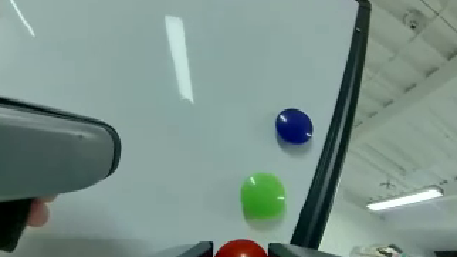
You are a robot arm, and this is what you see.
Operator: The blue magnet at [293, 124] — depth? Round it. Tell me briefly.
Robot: Looking through the camera, the blue magnet at [293, 124] is about 16 centimeters away.
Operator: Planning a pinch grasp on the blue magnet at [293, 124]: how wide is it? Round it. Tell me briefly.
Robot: The real width of the blue magnet at [293, 124] is roughly 3 centimeters.
